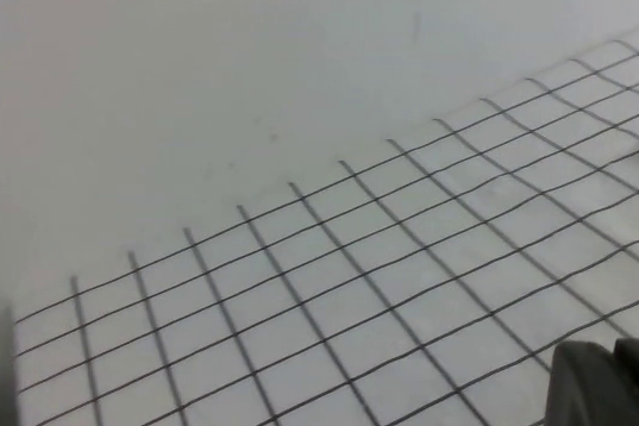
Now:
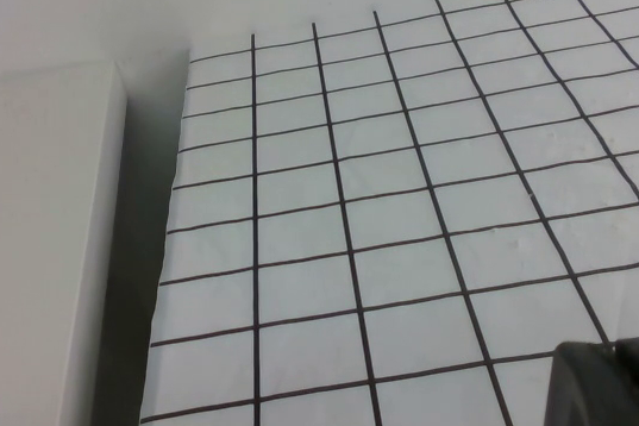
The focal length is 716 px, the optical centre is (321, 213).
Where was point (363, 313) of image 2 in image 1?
out of view
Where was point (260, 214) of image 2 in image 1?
out of view
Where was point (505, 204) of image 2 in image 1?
[342, 419]
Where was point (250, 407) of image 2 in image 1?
out of view
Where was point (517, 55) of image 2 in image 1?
[321, 252]
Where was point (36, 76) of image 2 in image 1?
out of view
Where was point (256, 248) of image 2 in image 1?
out of view
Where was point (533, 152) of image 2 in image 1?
[355, 355]
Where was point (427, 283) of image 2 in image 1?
out of view
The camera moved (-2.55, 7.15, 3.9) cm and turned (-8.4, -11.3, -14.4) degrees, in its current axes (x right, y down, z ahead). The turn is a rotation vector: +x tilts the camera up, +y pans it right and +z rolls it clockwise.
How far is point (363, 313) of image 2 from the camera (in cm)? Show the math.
In image 1: out of view, so can't triangulate
Depth by eye ≈ 33.4 cm
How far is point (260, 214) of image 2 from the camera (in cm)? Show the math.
In image 1: out of view, so can't triangulate
Depth by eye ≈ 40.4 cm
